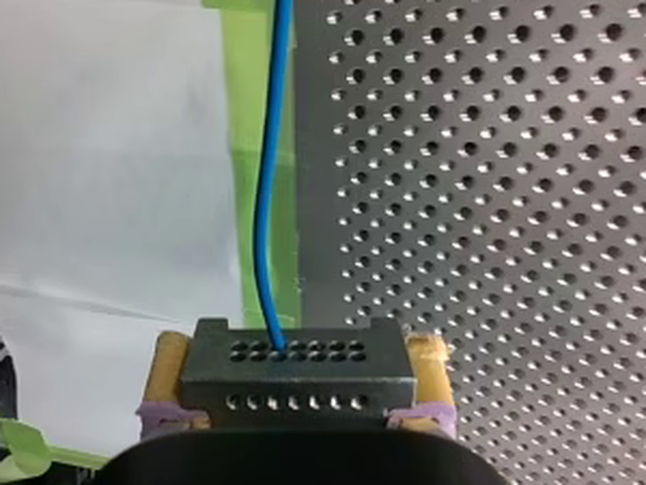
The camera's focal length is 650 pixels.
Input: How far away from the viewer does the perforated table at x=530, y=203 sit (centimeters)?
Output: Its depth is about 36.8 cm.
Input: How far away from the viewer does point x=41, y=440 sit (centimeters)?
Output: Its depth is about 65.8 cm.
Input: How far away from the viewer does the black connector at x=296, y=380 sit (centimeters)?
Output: Its depth is about 11.2 cm.
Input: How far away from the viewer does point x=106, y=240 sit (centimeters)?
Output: Its depth is about 48.0 cm.
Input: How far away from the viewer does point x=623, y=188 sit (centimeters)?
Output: Its depth is about 35.4 cm.
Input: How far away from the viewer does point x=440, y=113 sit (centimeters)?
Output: Its depth is about 35.2 cm.
